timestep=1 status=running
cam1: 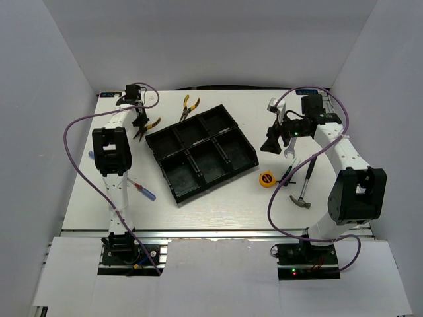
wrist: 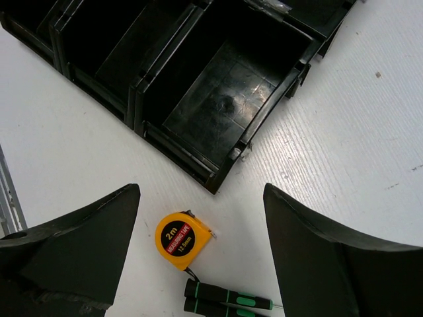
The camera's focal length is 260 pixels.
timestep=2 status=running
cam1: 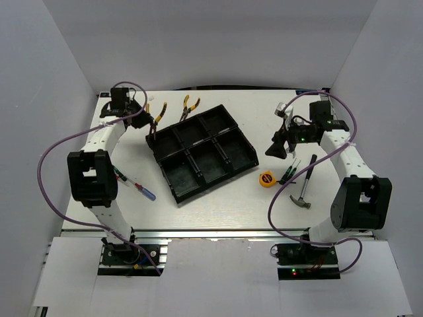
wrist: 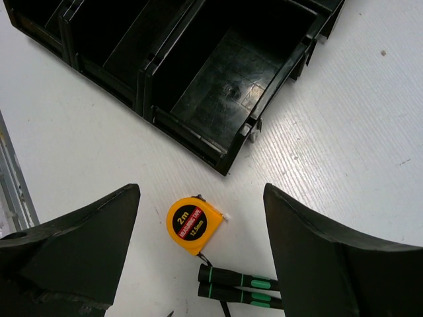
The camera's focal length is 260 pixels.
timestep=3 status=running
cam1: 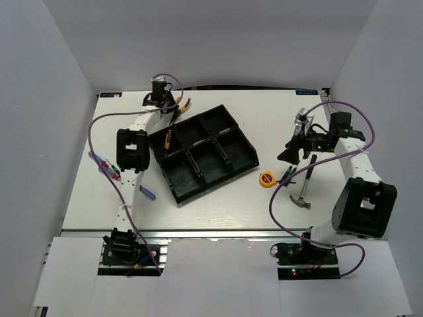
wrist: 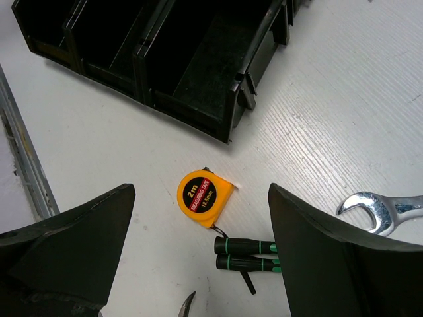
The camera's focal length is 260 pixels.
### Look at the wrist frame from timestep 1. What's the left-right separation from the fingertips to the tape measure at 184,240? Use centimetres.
left 2.5

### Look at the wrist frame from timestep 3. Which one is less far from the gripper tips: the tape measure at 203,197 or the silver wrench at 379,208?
tape measure

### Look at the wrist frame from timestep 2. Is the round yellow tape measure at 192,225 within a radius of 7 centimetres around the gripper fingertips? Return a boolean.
false

